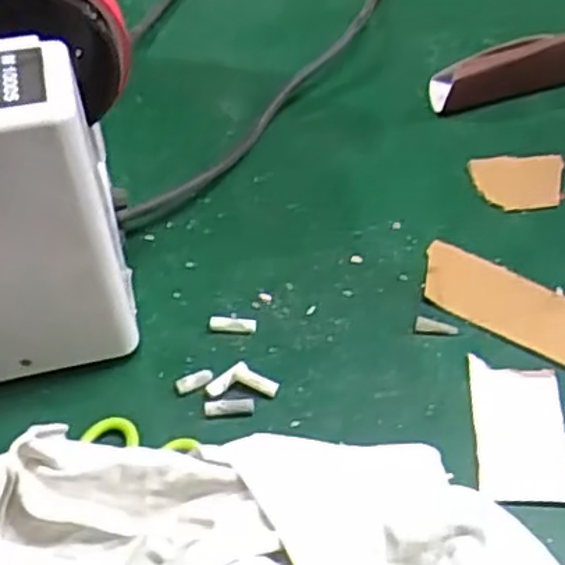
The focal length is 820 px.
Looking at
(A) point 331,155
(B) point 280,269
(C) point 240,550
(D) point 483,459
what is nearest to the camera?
(C) point 240,550

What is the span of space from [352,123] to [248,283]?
14.2 cm

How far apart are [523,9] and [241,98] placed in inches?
9.50

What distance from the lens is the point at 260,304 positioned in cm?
42.1

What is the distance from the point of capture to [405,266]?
43.4cm

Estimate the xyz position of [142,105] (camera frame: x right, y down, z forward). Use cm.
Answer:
(-9.0, -11.4, 53.8)

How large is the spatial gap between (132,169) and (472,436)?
0.253 metres

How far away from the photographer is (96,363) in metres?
0.399

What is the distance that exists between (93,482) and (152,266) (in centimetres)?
16.0

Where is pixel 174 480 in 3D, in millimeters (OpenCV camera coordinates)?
(-41, 75, 312)

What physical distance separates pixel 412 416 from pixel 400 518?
0.075 metres

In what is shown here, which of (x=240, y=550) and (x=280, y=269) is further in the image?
(x=280, y=269)

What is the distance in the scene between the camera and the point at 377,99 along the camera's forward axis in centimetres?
52.0

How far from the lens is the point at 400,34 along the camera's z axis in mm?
559

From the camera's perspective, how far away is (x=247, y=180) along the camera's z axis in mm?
481

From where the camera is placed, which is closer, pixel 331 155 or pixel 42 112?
pixel 42 112

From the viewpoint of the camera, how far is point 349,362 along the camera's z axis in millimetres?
397

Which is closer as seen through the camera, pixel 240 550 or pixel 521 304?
pixel 240 550

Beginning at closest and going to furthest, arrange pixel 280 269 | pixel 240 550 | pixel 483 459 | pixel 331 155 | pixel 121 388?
pixel 240 550, pixel 483 459, pixel 121 388, pixel 280 269, pixel 331 155

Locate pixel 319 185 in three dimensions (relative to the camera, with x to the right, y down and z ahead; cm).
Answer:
(2.2, -5.7, 48.8)

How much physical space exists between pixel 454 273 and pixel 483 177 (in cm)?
7.5

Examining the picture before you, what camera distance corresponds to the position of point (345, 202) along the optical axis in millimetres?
473

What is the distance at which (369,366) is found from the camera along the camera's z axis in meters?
0.395
